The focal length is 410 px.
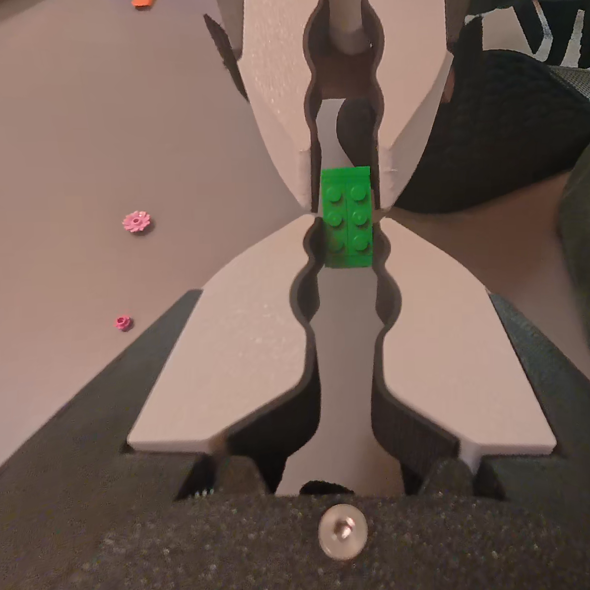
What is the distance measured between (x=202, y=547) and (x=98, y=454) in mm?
25

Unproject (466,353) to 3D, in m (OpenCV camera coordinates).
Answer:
(0.034, 0.011, 0.076)

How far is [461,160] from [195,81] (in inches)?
8.71

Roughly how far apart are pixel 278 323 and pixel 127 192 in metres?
0.223

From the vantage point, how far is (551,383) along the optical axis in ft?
0.227

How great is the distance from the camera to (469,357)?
0.247ft

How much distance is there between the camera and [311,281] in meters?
0.102

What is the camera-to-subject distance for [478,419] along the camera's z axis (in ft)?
0.215

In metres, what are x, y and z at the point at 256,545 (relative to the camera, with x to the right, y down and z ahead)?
(-0.004, 0.029, 0.052)

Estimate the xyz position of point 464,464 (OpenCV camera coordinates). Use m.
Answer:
(0.026, 0.025, 0.060)

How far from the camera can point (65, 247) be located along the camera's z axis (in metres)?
0.255

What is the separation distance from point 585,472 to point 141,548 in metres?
0.060

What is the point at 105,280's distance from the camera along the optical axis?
0.794 feet

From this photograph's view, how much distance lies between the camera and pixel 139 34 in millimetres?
361

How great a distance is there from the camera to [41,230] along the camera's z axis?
0.262 metres

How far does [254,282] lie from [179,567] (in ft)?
0.190

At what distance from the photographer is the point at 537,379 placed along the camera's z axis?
0.070 m
